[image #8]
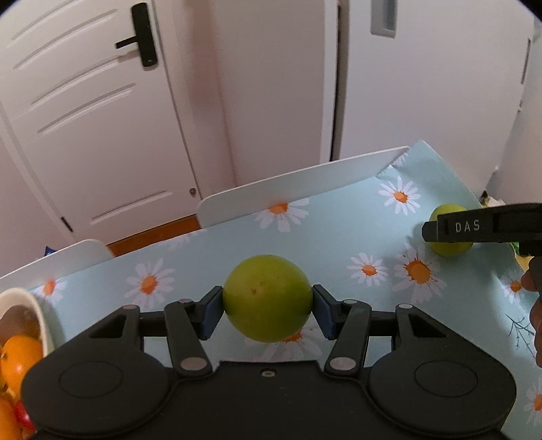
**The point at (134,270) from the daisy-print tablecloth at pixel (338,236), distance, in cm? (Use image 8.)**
20.7 cm.

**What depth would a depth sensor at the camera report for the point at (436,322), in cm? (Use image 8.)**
7.6 cm.

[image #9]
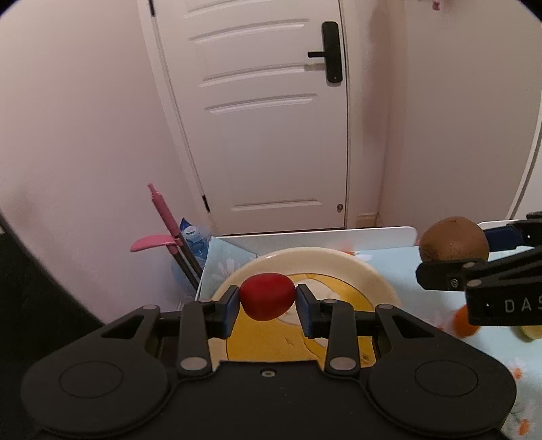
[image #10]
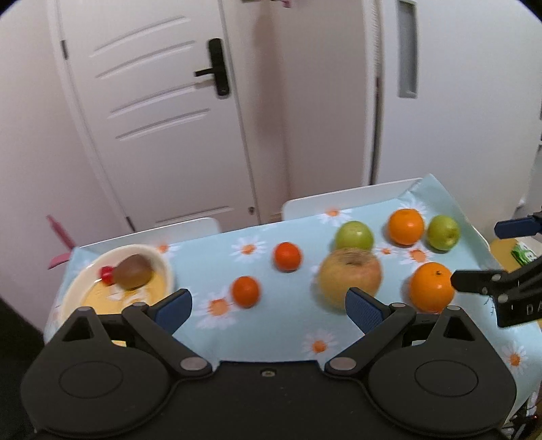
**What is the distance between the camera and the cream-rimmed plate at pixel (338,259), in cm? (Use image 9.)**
28.5 cm.

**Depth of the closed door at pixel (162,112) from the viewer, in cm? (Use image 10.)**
101.4 cm.

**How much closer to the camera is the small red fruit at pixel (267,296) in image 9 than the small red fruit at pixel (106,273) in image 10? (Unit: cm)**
19.4 cm.

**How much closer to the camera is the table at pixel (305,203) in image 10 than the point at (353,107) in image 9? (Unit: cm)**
57.1 cm.

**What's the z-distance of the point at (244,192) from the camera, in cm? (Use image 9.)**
133.4 cm.

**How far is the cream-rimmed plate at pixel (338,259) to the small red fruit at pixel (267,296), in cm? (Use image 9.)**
16.8 cm.

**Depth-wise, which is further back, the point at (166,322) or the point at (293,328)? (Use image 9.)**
The point at (293,328).

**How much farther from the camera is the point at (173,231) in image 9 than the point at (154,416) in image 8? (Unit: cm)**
41.8 cm.

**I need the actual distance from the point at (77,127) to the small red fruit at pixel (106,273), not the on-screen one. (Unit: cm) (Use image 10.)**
109.8 cm.

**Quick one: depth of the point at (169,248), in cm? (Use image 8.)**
24.1 cm.

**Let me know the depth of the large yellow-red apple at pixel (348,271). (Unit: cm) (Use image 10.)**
24.9 cm.

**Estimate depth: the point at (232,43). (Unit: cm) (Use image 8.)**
54.0 cm.

